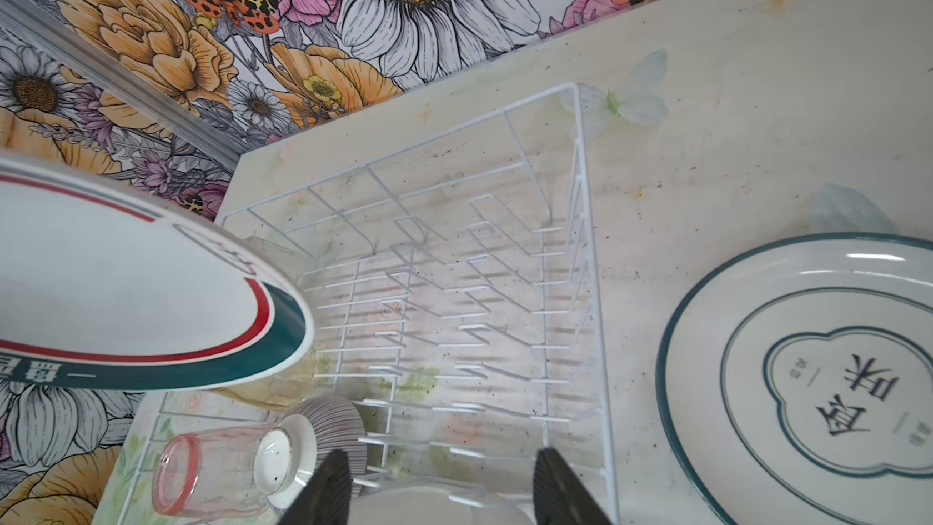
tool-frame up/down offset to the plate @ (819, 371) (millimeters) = 62 down
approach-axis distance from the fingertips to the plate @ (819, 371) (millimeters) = 97
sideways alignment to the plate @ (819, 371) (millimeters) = 217 to the right
